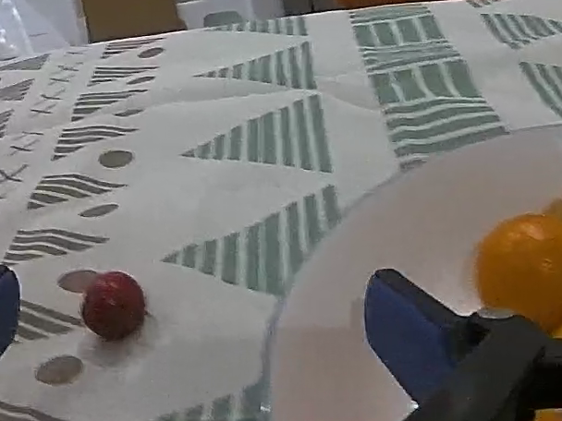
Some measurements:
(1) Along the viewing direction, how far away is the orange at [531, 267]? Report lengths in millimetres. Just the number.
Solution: 188
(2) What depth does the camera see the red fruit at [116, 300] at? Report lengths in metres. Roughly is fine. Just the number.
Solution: 0.25
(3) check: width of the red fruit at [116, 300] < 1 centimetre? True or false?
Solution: False.
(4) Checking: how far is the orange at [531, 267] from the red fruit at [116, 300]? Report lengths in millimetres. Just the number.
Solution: 145
